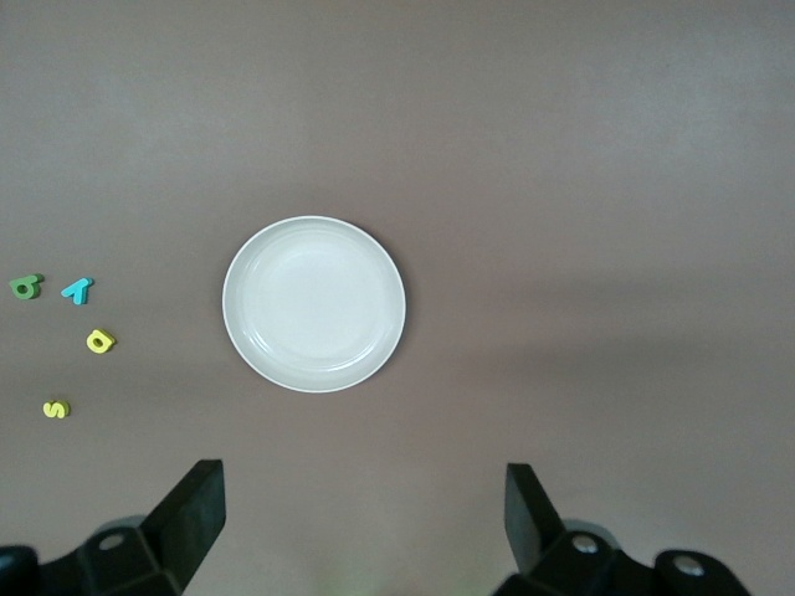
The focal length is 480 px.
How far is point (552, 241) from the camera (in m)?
0.532
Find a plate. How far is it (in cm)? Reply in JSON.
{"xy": [313, 291], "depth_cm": 53.8}
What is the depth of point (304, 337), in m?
0.550
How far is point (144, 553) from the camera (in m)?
0.106
